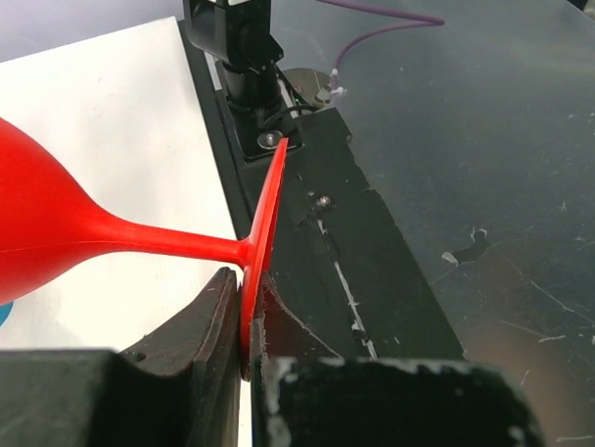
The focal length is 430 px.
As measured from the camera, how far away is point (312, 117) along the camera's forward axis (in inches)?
20.47

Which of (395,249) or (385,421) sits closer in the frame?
(385,421)

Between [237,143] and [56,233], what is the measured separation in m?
0.399

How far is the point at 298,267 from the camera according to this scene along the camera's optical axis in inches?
15.92

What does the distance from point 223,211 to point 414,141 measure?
22.8 centimetres

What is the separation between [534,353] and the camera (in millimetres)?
353

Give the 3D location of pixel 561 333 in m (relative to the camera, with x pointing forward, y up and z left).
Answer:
(0.362, -0.090, -0.214)

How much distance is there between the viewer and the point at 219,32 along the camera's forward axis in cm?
40.0

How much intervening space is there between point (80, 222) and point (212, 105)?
1.503 ft

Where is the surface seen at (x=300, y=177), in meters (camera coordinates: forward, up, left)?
(0.466, 0.049, -0.002)

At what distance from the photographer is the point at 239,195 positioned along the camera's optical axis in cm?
46.0

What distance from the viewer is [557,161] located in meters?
0.466

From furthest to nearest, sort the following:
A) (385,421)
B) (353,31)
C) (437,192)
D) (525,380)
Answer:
(353,31) > (437,192) > (525,380) > (385,421)

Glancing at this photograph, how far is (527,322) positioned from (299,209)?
0.225 m

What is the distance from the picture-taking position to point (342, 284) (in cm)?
39.4

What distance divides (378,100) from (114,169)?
0.331m

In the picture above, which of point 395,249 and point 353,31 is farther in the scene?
point 353,31

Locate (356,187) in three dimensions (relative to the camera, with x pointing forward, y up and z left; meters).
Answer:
(0.455, 0.037, -0.061)

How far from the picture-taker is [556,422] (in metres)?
0.324

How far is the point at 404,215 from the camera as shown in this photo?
43.5 centimetres

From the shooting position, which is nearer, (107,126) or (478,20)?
(107,126)

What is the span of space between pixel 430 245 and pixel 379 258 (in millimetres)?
51

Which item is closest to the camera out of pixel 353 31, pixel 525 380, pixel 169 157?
pixel 525 380
